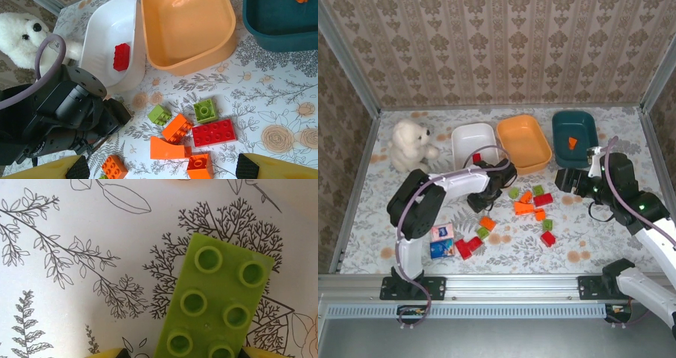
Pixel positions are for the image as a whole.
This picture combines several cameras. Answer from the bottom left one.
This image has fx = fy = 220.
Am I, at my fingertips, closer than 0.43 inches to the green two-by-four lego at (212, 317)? no
